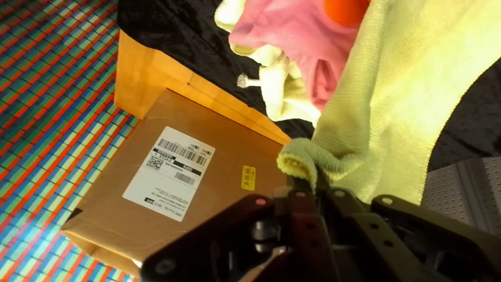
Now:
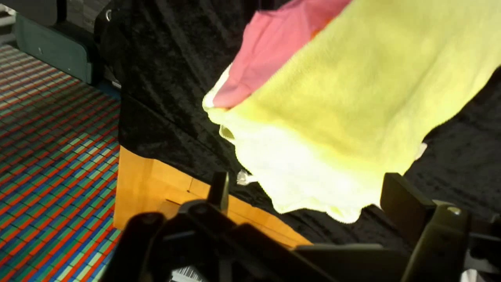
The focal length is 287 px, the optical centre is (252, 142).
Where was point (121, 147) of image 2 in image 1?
[119, 28]
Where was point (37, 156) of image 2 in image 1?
[19, 15]
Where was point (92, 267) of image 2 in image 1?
[94, 135]
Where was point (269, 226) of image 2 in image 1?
[261, 124]
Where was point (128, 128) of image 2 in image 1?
[128, 12]
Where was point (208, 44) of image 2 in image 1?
out of view
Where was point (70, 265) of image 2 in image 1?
[74, 132]
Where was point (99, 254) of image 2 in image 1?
[100, 125]
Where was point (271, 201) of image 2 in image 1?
[265, 107]
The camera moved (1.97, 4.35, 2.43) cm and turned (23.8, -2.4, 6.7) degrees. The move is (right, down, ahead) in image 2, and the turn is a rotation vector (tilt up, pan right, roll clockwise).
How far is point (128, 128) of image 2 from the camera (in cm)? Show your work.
Same point in image 1: (128, 12)
Lens distortion: small
Corrected for the turn = (128, 12) rotated by (-23.8, 2.4, -6.7) degrees = (145, 153)
Shift in y = 153 − 128 = 25 px
Pixels from centre = 153 − 142 = 11 px
Depth = (focal length × move down − pixels from centre × move ahead) / shift = (287 × 4.35 − 11 × 2.43) / 25 = (1248.45 − 26.73) / 25 = 1221.72 / 25 = 48.9 cm
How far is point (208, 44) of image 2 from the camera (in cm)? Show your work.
Same point in image 1: out of view, so can't triangulate
Estimated depth ≈ 37.1 cm
